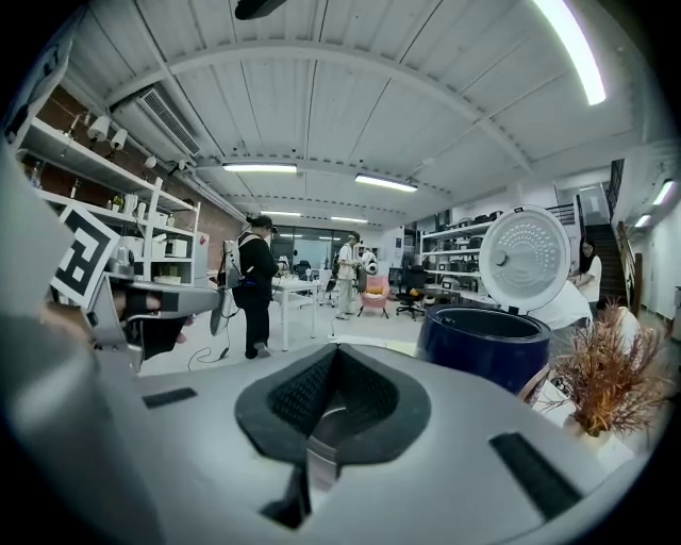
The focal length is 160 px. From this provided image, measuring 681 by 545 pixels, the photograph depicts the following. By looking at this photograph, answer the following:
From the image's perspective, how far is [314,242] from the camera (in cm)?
530.7

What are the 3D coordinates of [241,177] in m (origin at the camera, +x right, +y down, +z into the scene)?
(-2.169, -1.975, 2.968)

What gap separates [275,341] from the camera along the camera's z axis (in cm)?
195.9

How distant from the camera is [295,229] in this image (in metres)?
5.212

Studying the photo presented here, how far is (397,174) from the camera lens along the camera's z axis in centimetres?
276.9

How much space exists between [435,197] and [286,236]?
4.518 metres

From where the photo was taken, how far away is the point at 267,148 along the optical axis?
84.87 inches

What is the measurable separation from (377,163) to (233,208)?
3930 millimetres

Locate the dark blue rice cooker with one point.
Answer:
(484, 346)

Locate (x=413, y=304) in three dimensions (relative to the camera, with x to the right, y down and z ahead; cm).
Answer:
(173.0, 89.7, 350.5)

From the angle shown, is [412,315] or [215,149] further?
[412,315]

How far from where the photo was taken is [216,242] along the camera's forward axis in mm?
3825

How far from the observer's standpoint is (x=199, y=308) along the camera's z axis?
0.446ft

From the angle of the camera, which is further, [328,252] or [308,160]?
[328,252]

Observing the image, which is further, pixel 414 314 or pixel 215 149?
pixel 414 314

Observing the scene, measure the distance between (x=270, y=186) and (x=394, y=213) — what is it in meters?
3.731

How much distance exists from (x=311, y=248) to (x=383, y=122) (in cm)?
419.7

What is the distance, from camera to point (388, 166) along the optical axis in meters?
2.571

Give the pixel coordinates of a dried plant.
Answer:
(602, 373)
